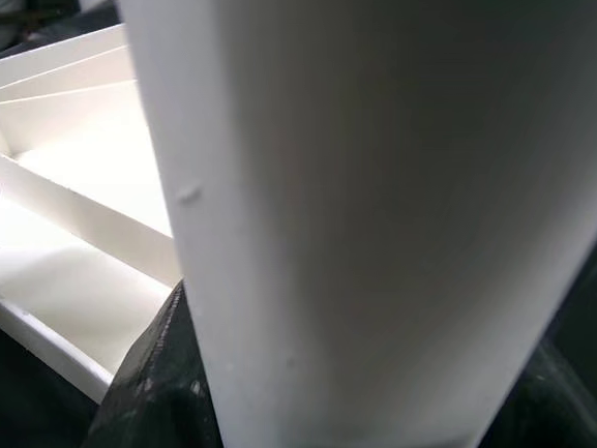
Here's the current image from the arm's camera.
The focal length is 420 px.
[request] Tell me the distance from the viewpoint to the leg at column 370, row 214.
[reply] 0.049 meters
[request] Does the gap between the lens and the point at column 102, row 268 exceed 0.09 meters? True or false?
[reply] True
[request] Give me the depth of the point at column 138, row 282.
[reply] 0.184 meters
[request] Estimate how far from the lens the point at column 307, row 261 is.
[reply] 0.053 meters
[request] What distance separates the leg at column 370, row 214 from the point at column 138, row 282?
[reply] 0.159 meters
